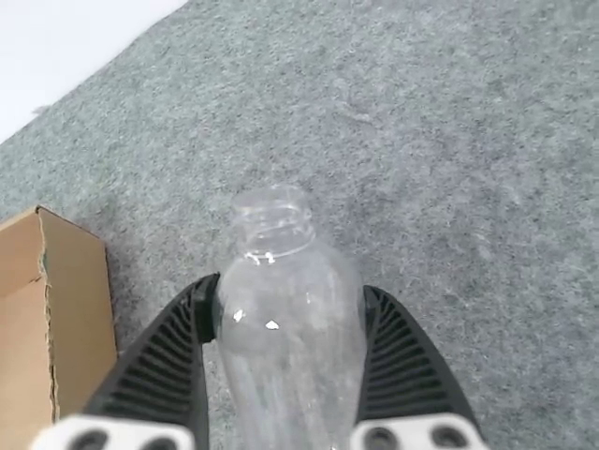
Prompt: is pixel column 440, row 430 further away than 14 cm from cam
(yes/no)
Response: No

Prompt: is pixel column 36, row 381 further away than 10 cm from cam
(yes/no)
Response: Yes

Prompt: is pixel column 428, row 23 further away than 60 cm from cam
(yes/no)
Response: No

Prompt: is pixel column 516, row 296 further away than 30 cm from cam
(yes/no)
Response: No

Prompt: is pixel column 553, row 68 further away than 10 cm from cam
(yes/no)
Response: Yes

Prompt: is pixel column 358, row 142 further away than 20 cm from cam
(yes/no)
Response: Yes

